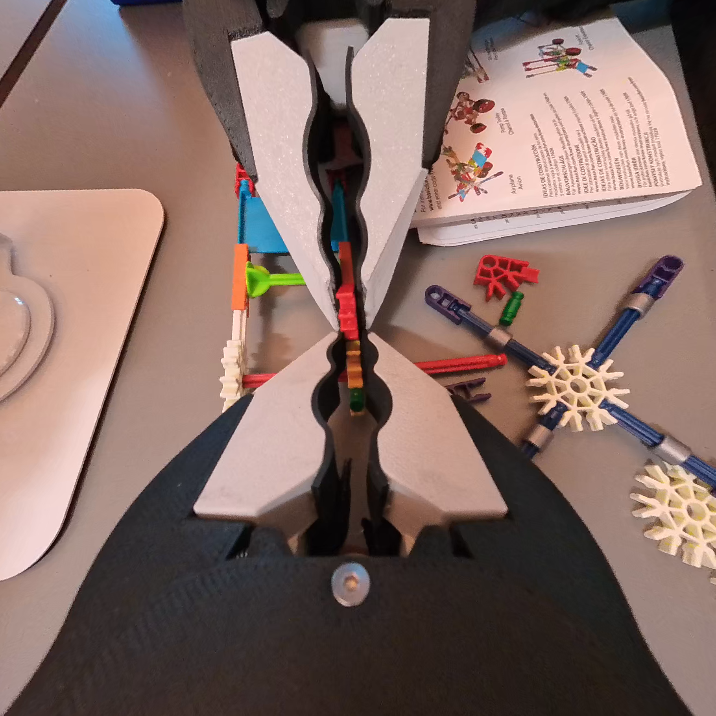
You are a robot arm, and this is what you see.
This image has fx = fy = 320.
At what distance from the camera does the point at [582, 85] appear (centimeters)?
roughly 17.6 cm

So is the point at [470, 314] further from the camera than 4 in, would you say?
yep

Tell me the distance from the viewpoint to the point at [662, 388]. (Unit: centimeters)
roughly 14.2 cm

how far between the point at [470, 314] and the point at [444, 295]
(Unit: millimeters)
roughly 16 mm

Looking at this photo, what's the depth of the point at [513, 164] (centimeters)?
roughly 16.5 cm

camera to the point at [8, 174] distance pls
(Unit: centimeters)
roughly 23.6 cm

